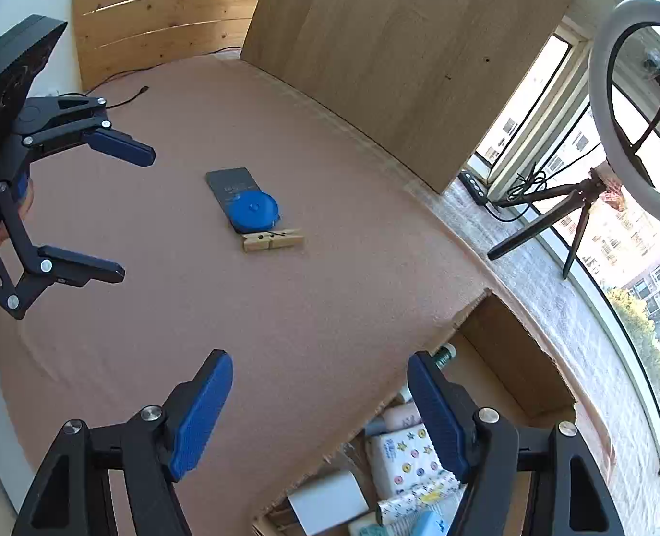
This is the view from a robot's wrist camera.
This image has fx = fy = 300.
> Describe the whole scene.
Black gripper jaws with blue pads reach over a table with a pinkish-beige cover, where a round blue object, a dark flat piece and a wooden clothespin lie together. An open cardboard box of assorted packs and bottles sits near the bottom, and another robot arm's gripper is at the left. A ring light on a tripod stands by tall windows at the right.
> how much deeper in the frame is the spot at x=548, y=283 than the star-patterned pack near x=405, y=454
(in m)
0.202 metres.
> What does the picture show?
It shows a robot gripper's view of a covered table with a few small items, an open box of goods, and windows beside it.
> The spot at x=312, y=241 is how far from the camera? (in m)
0.300 metres.
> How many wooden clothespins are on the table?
There is one wooden clothespin.
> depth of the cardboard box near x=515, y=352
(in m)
0.239 metres.
